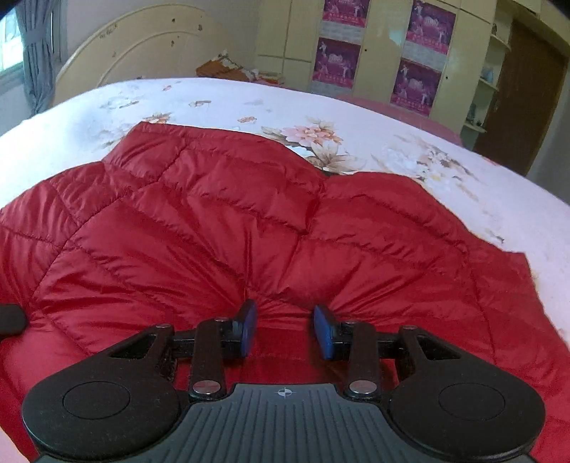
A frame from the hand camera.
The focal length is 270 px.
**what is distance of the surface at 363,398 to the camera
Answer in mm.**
About 55mm.

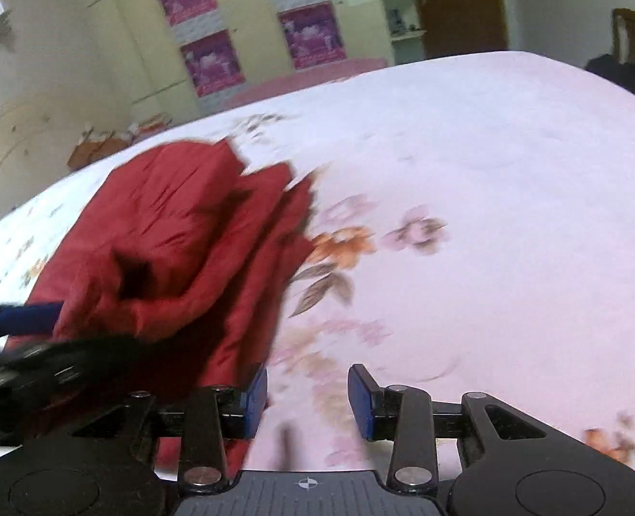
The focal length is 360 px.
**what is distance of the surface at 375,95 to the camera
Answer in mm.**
About 578mm.

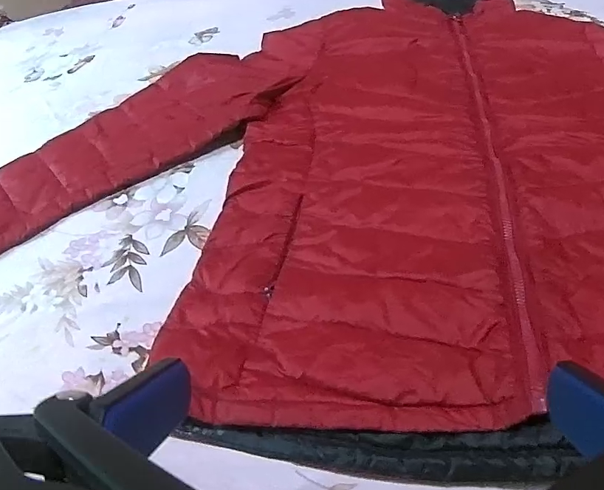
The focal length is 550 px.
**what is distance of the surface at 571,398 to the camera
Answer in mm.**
About 116mm.

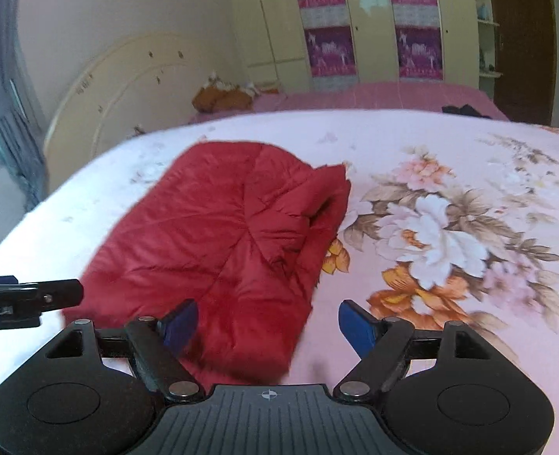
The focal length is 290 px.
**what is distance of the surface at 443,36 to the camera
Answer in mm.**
About 1622mm.

